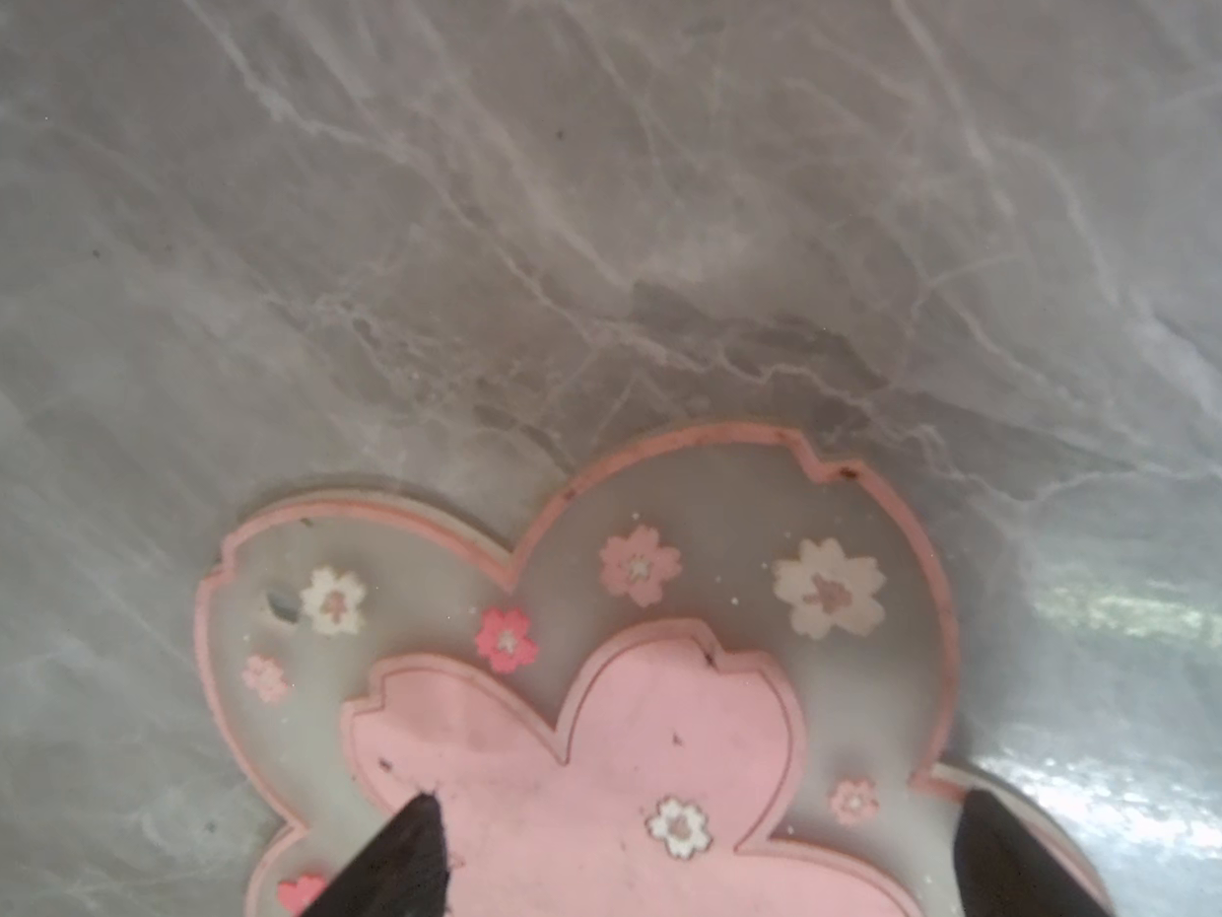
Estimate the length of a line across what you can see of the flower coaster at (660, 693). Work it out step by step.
Actual size ≈ 11.9 cm
Opposite edges: (232, 748), (946, 736)
Apparent size = sqrt((946 - 232)^2 + (748 - 736)^2) = 714 px
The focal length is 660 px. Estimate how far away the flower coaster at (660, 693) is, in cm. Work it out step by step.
Depth = focal length * actual size / apparent size = 660 * 11.9 / 714 = 11.0 cm
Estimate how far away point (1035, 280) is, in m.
0.077
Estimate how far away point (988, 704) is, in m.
0.092
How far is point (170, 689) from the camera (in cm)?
11.6
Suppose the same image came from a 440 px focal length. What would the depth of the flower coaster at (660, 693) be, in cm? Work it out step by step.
Depth = focal length * actual size / apparent size = 440 * 11.9 / 714 = 7.3 cm
